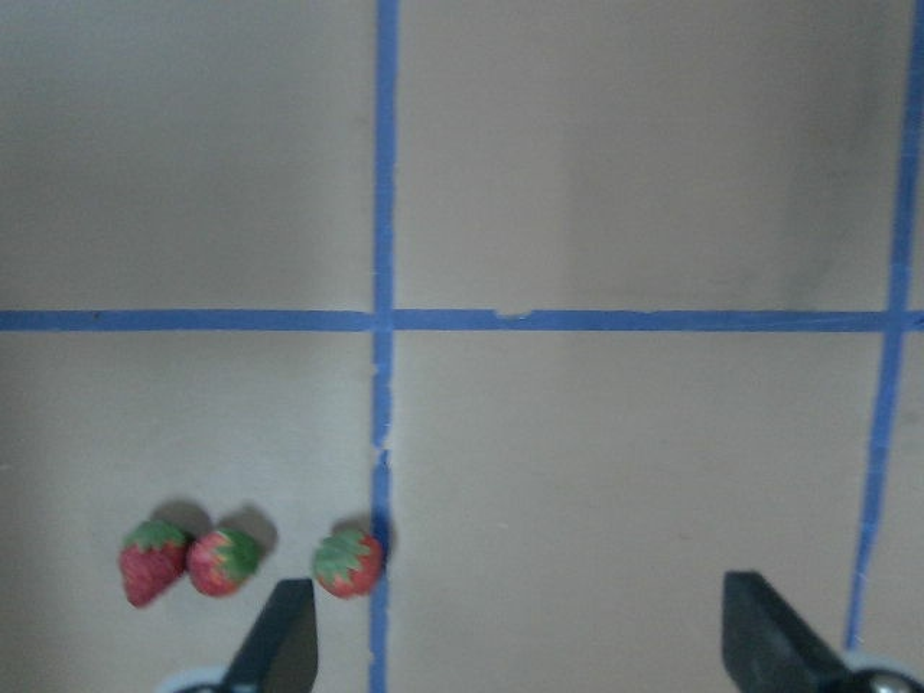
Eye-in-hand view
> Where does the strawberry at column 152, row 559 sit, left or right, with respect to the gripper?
left
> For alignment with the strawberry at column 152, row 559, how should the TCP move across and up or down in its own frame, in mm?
left 157 millimetres; down 54 millimetres
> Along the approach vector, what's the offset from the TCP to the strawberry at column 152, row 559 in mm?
140 millimetres
